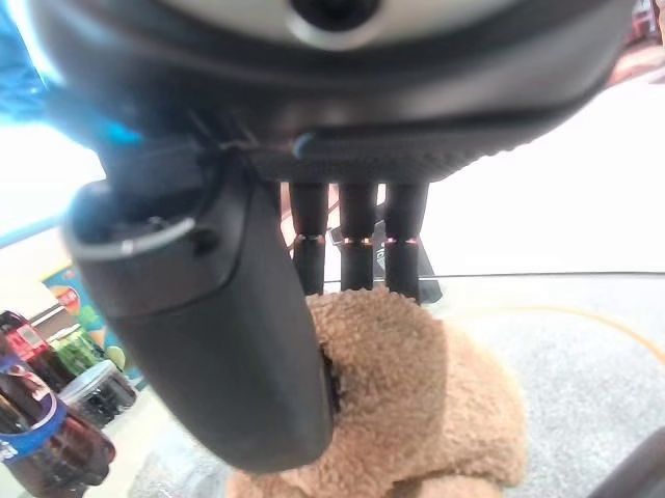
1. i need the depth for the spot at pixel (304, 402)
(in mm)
69 millimeters
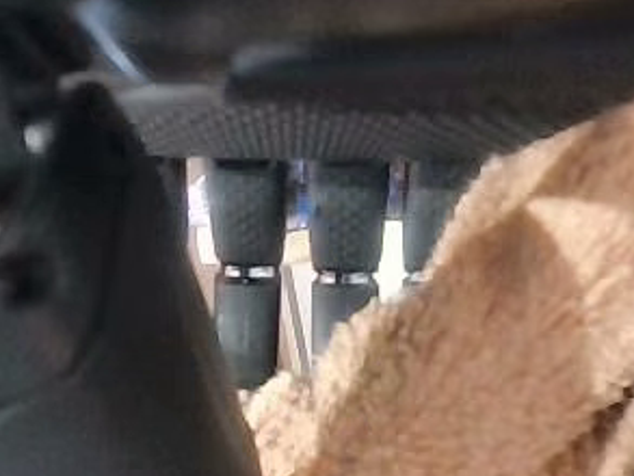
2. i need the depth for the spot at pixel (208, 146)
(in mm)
83 millimeters
